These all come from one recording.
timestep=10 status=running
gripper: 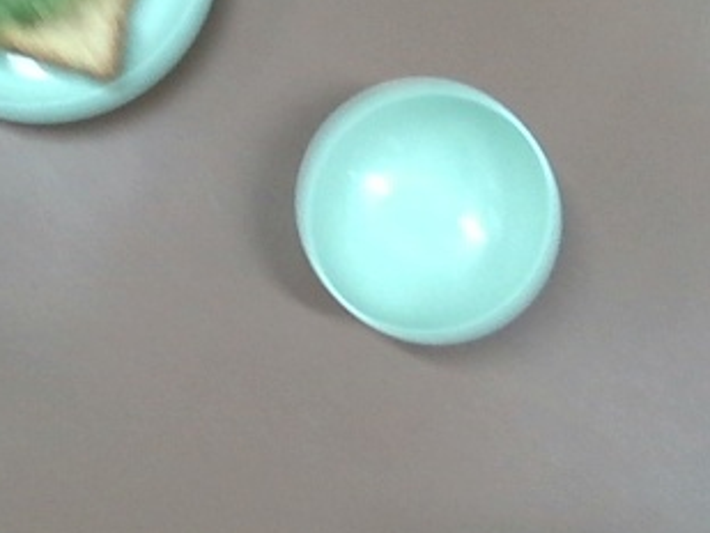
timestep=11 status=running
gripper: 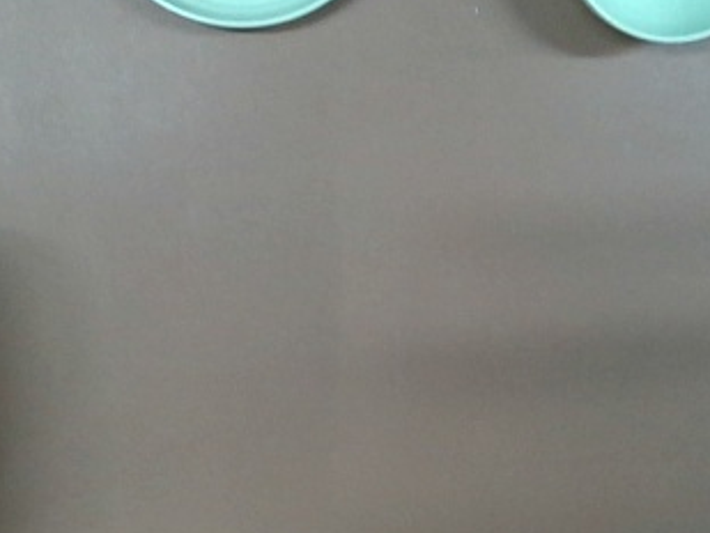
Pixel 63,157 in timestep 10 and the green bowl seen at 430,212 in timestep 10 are 214 mm apart.
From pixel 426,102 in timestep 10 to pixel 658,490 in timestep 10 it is 260 mm.
